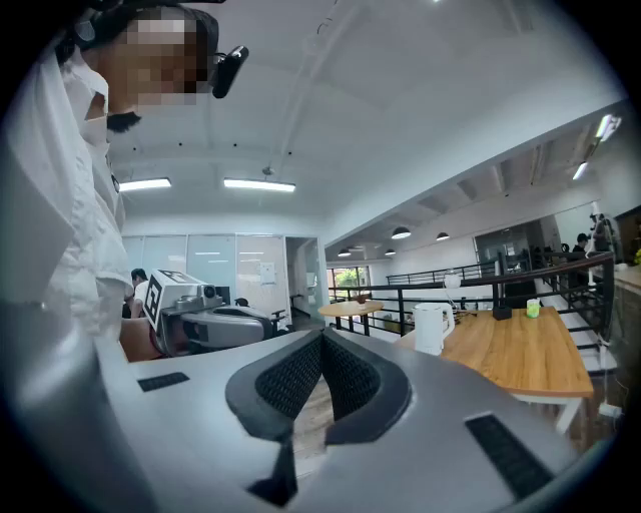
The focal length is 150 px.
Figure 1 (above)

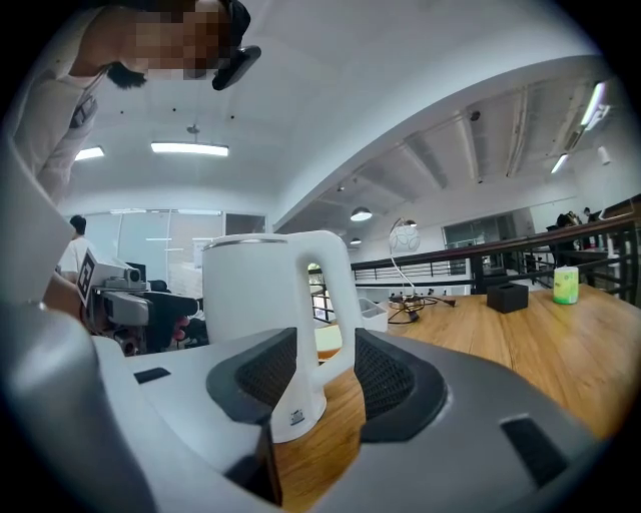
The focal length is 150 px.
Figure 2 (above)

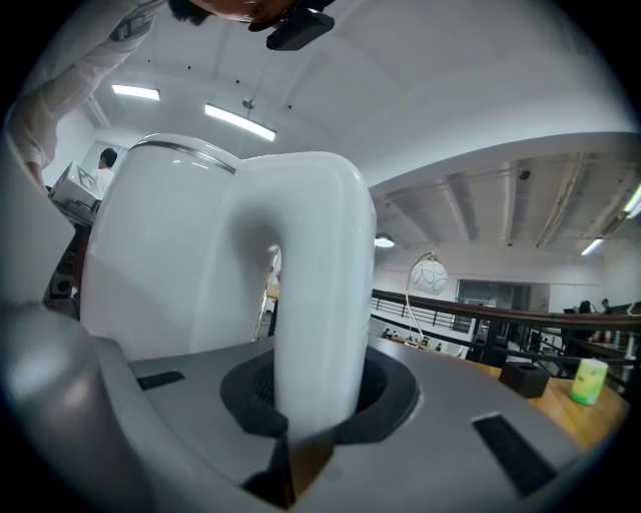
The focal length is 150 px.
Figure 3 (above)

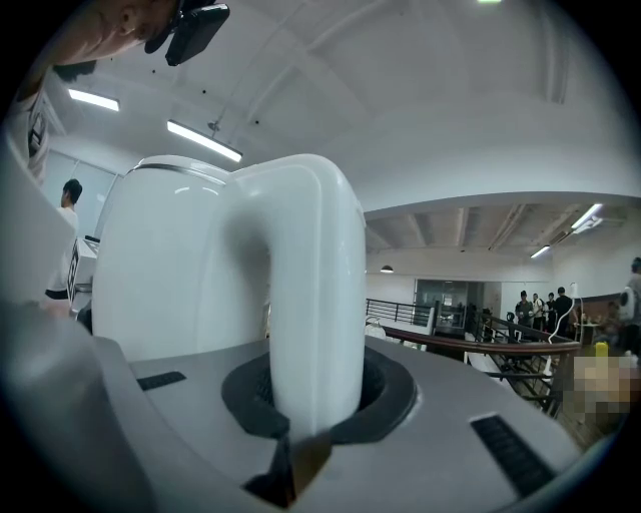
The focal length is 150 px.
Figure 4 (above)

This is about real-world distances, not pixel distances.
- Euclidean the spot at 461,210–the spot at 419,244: 2.80 m
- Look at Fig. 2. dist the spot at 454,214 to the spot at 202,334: 7.74 m
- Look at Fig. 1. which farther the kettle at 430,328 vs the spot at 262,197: the spot at 262,197
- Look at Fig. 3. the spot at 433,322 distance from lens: 4.94 m
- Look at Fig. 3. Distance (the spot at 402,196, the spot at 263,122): 3.74 m
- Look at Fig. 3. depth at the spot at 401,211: 4.29 m
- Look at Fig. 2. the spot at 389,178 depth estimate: 4.31 m
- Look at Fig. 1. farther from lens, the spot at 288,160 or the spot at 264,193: the spot at 264,193
